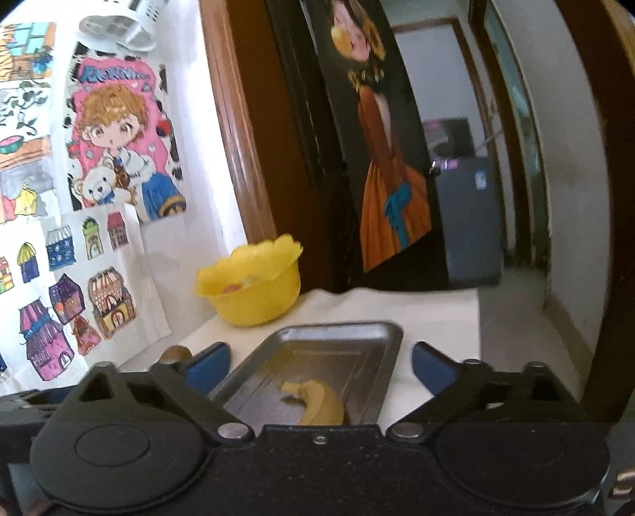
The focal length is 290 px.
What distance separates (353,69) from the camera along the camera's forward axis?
0.88 m

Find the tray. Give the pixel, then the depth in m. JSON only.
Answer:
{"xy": [337, 333], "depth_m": 0.413}

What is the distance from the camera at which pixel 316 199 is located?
2.550ft

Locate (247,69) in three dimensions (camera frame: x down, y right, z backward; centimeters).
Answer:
(-46.0, -16.4, -53.9)

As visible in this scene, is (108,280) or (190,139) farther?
(190,139)

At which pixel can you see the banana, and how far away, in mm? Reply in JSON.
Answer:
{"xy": [319, 403], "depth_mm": 251}

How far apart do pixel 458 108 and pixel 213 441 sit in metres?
2.46

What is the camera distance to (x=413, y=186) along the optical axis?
117.4 cm

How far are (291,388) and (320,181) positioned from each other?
0.60 meters

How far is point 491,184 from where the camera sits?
1.55 meters

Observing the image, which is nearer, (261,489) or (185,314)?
(261,489)

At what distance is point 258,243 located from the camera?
0.62m

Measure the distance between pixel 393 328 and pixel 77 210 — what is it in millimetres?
506

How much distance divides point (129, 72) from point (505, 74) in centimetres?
229.9

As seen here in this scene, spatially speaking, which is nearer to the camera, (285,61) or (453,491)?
(453,491)

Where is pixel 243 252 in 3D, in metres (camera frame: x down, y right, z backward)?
(-0.044, -0.164, -0.619)

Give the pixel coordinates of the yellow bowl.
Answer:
(250, 282)

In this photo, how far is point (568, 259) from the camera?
971 mm

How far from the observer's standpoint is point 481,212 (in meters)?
1.60

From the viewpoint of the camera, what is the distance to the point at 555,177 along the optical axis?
98.6cm
